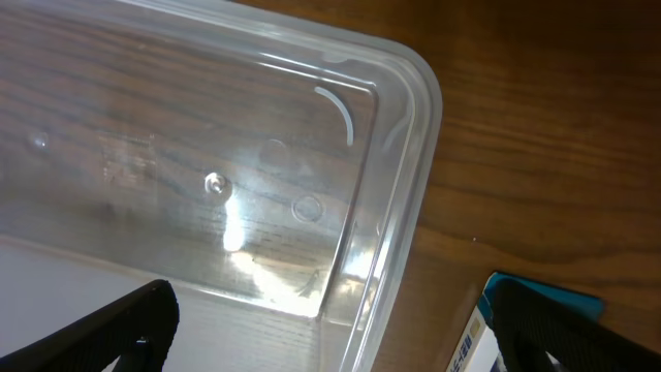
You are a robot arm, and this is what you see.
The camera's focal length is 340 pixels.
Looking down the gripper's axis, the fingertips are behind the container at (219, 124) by 12.8 centimetres.
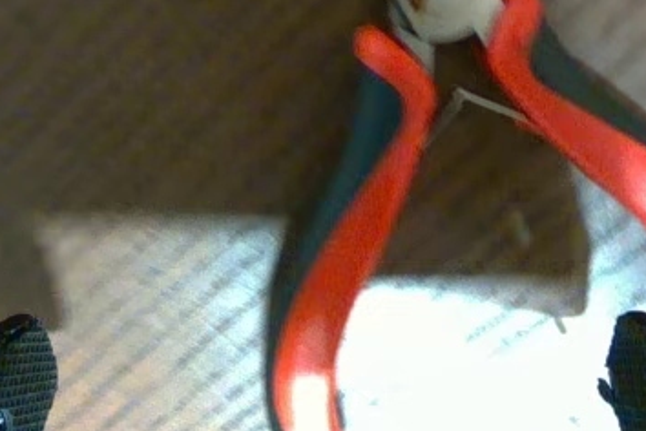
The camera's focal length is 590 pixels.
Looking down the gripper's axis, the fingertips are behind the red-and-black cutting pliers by 0.9 centimetres.
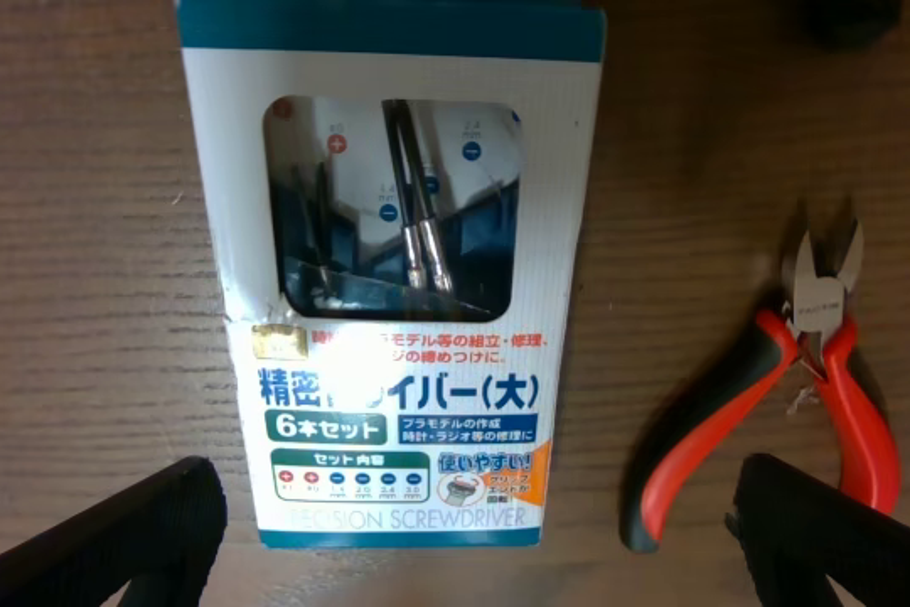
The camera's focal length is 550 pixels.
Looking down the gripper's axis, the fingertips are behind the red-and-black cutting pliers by 5.0 centimetres.
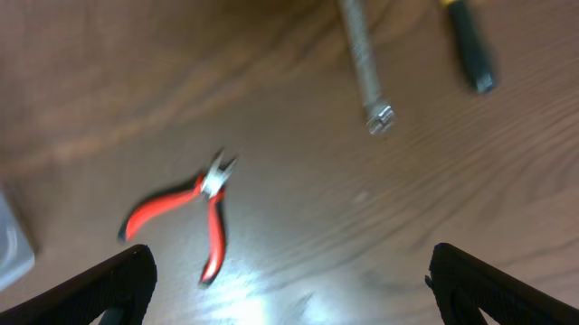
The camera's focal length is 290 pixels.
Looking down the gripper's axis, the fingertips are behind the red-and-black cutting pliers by 13.9 centimetres.
